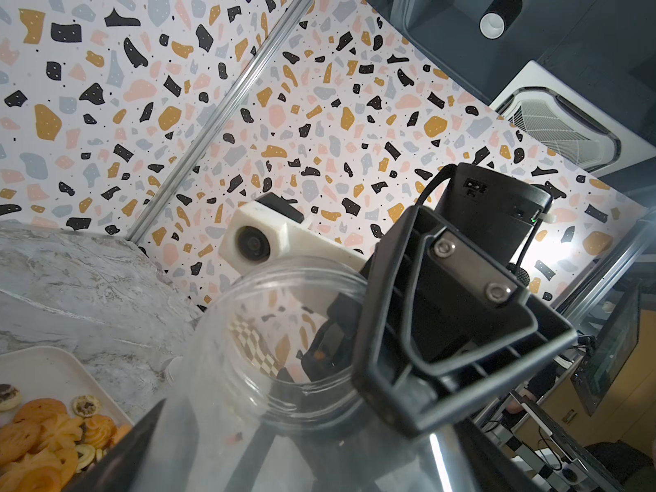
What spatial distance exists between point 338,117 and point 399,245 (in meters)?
0.792

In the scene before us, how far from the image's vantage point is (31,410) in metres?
0.260

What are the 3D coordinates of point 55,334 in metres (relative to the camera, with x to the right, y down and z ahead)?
(-0.387, 0.118, 0.359)

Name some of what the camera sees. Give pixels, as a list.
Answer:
- jar [281, 332]

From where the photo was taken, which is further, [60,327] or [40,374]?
[60,327]

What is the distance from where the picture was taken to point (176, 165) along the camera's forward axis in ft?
2.529

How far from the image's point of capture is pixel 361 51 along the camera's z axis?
81.5 cm

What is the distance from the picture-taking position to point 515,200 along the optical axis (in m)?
0.166

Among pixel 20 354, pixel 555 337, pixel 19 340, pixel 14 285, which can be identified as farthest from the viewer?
pixel 14 285

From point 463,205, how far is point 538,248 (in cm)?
76.2

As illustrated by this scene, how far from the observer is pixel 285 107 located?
80.7cm

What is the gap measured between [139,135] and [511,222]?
0.739m

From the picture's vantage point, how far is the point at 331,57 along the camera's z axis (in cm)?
81.3

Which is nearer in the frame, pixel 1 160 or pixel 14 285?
pixel 14 285

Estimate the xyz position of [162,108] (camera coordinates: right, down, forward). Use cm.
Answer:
(-38.8, -29.9, 62.5)

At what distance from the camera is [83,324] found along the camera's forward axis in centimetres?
40.8

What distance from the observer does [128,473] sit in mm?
62

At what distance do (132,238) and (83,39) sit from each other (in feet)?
1.570
